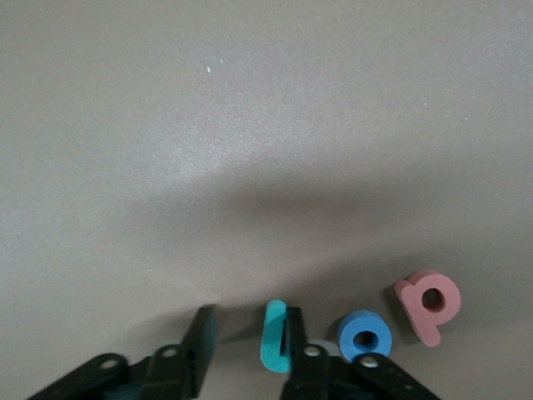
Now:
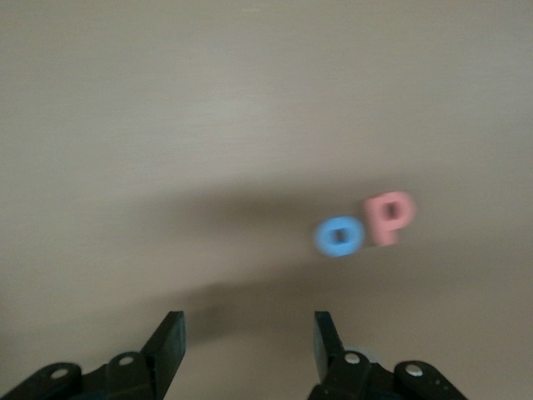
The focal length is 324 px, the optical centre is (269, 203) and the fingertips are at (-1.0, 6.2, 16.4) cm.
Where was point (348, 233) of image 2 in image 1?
[375, 336]
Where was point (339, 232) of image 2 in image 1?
[365, 334]
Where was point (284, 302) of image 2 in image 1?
out of view
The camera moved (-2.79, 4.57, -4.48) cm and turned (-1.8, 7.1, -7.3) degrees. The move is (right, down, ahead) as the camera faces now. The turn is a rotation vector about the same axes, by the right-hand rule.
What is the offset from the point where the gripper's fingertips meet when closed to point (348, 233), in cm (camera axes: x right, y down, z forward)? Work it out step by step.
Same point in image 1: (375, 336)
Lens distortion: small
Without the rotation = (375, 336) rotated by (1.8, -7.1, 7.3) degrees = (315, 330)
Parallax in y = 330 - 233 = 97 px
Pixels from centre = 330 - 203 = 127 px
Depth = (focal length * move down - pixels from centre * move ahead) / parallax = (324 * 4.57 - 127 * (-4.48)) / 97 = (1480.68 - (-568.96)) / 97 = 2049.64 / 97 = 21.1 cm
Right of the camera = (x - centre x) * depth / focal length = (348 - 269) * 21.1 / 324 = 5.1 cm
Down from the camera = (y - centre y) * depth / focal length = (233 - 203) * 21.1 / 324 = 2.0 cm
Offset = (right, down, depth) - fingertips = (5.1, 2.0, 21.1) - (-1.0, 6.2, 16.4) = (6.1, -4.2, 4.7) cm
Is that point where the fingertips would close? no
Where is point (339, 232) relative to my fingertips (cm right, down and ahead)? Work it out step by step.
Same point in image 1: (365, 334)
Lens distortion: small
Without the rotation = (365, 334) rotated by (1.8, -7.1, 7.3) degrees = (306, 327)
Parallax in y = 327 - 232 = 95 px
Pixels from centre = 327 - 203 = 124 px
Depth = (focal length * move down - pixels from centre * move ahead) / parallax = (324 * 4.57 - 124 * (-4.48)) / 95 = (1480.68 - (-555.52)) / 95 = 2036.2 / 95 = 21.4 cm
Right of the camera = (x - centre x) * depth / focal length = (339 - 269) * 21.4 / 324 = 4.6 cm
Down from the camera = (y - centre y) * depth / focal length = (232 - 203) * 21.4 / 324 = 1.9 cm
Offset = (right, down, depth) - fingertips = (4.6, 1.9, 21.4) - (-1.0, 6.2, 16.4) = (5.6, -4.3, 5.0) cm
Is that point where the fingertips would close? no
